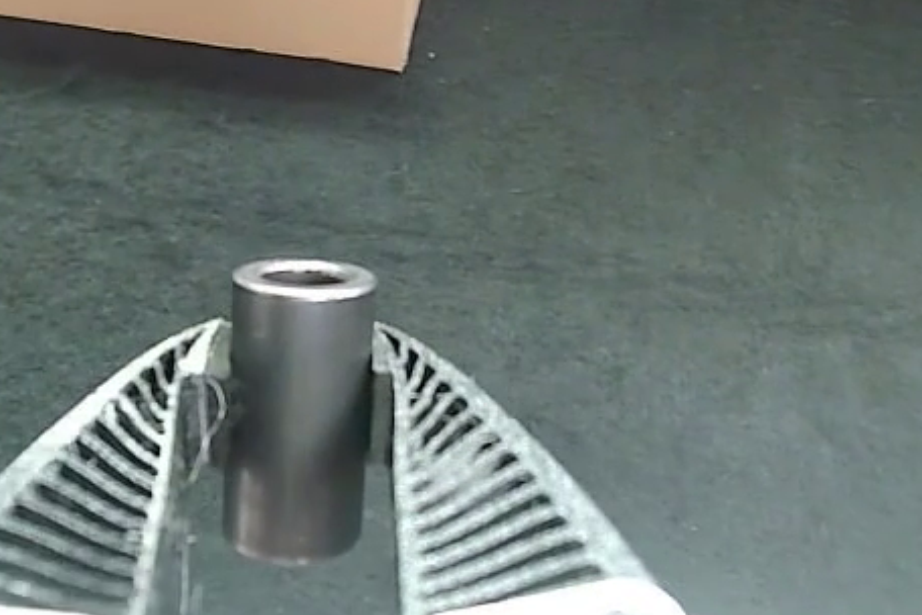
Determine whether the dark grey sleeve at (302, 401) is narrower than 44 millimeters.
yes

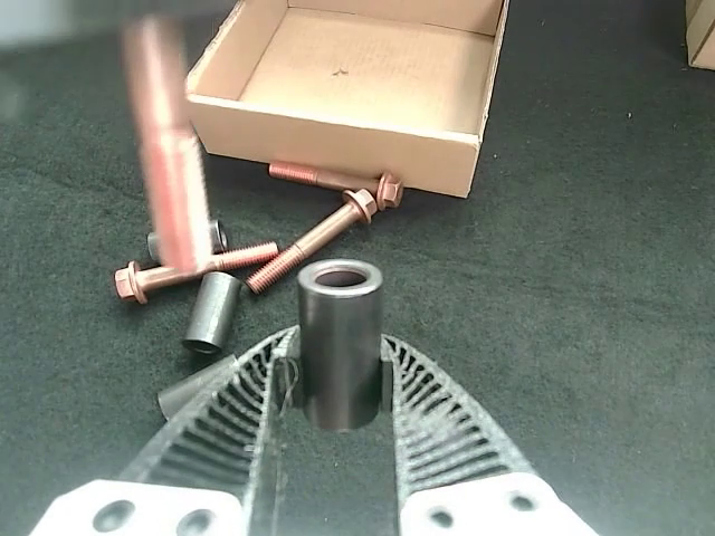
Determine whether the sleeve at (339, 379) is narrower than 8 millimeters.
no

